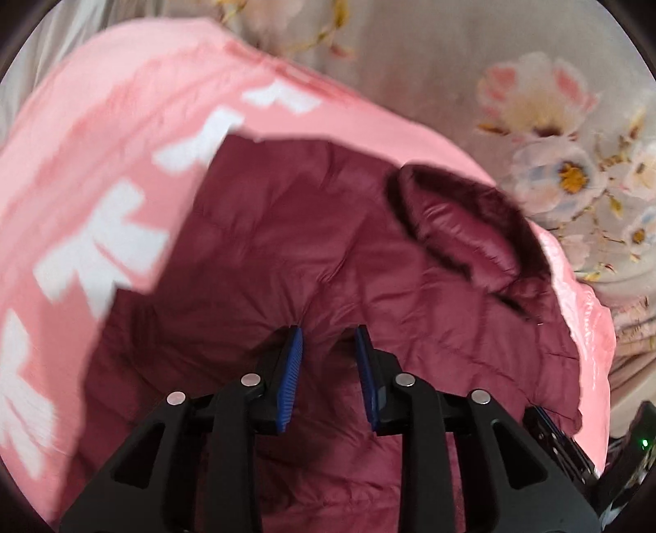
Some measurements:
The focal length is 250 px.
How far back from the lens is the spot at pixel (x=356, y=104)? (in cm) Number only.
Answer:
33.0
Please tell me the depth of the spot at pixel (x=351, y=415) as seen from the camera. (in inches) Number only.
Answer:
4.4
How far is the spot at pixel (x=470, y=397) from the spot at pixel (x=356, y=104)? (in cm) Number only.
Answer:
39.4
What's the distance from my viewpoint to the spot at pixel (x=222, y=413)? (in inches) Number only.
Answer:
2.3
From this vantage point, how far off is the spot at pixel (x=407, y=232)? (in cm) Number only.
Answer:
21.0
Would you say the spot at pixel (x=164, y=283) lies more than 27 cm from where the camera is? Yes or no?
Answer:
No
